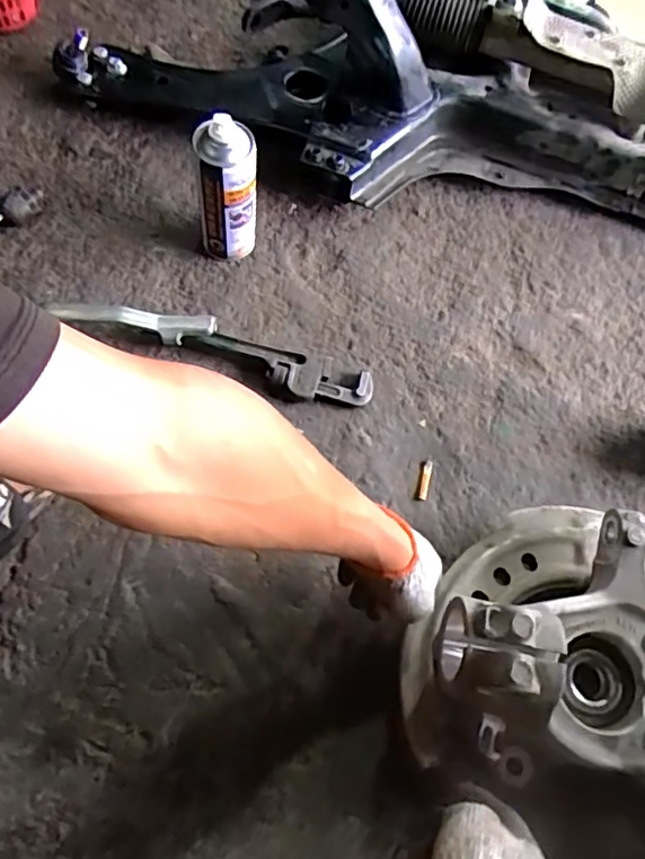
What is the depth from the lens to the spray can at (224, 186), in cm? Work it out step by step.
Edges: (221, 112), (236, 260)
Actual span parallel to the image plane: about 17.0 cm
Apparent span = sqrt((236 - 221)^2 + (260 - 112)^2) = 149 px
Focal length: about 630 px
Distance from the camera = focal length * actual span / apparent span = 630 * 17.0 / 149 = 71.9 cm
